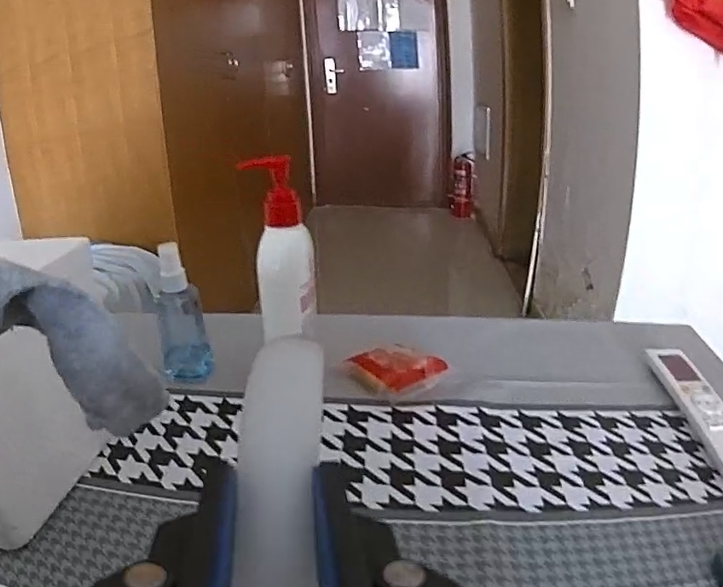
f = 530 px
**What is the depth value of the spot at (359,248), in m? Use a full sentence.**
The spot at (359,248) is at a depth of 3.07 m.

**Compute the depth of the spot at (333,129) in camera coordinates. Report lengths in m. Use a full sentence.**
The spot at (333,129) lies at roughly 3.72 m from the camera.

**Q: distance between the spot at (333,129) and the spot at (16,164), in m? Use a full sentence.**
The 3D distance between the spot at (333,129) and the spot at (16,164) comes to 2.62 m.

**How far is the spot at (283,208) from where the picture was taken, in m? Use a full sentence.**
Along the camera's viewing axis, the spot at (283,208) is 0.38 m out.

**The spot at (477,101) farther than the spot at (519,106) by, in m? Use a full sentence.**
The distance from the camera to the spot at (477,101) exceeds that to the spot at (519,106) by 0.82 m.

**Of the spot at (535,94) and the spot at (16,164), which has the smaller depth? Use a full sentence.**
From the camera's viewpoint, the closer of the spot at (535,94) and the spot at (16,164) is the spot at (16,164).

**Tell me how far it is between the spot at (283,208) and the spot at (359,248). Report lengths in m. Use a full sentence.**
The distance separating the spot at (283,208) and the spot at (359,248) is roughly 2.69 m.

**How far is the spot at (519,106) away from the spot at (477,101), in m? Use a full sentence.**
The real-world distance between the spot at (519,106) and the spot at (477,101) is approximately 0.88 m.

